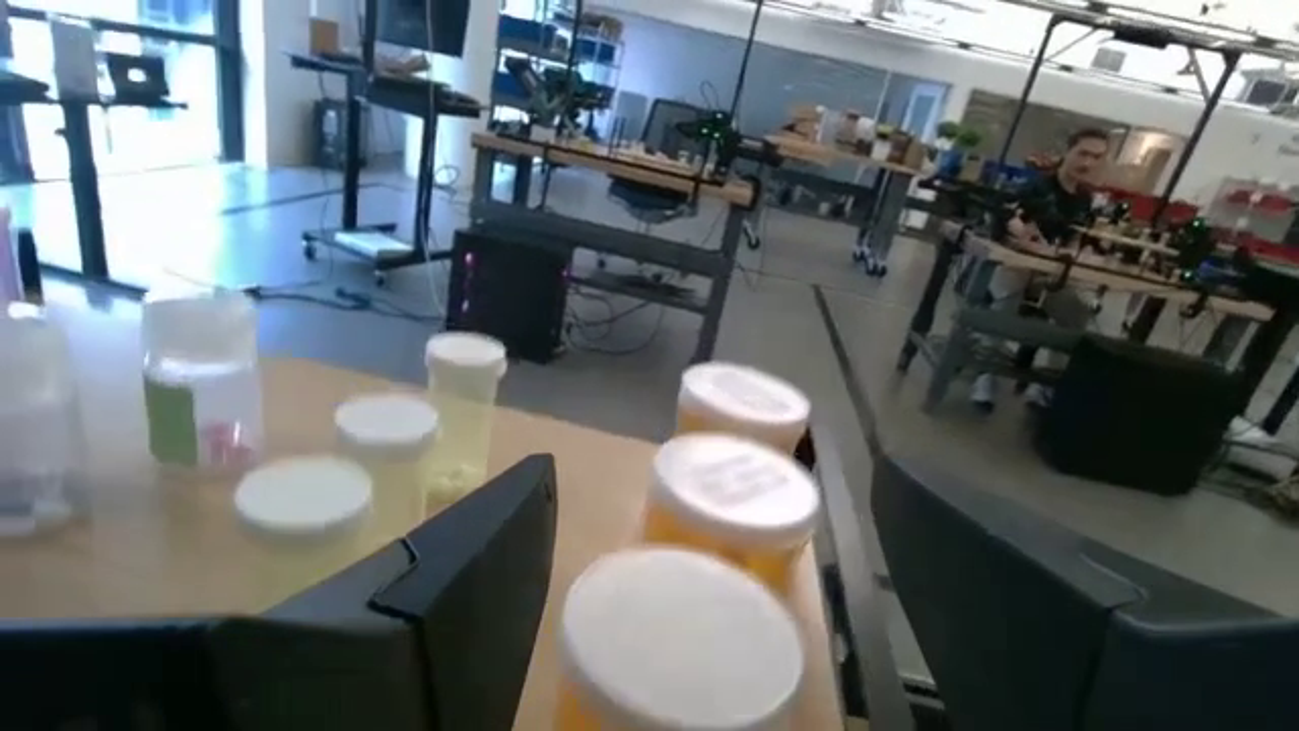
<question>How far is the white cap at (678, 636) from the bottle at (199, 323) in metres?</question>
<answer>Approx. 0.200 metres</answer>
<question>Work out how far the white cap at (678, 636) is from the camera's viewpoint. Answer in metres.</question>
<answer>Approx. 0.120 metres</answer>
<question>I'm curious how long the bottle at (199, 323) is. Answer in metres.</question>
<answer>Approx. 0.062 metres</answer>
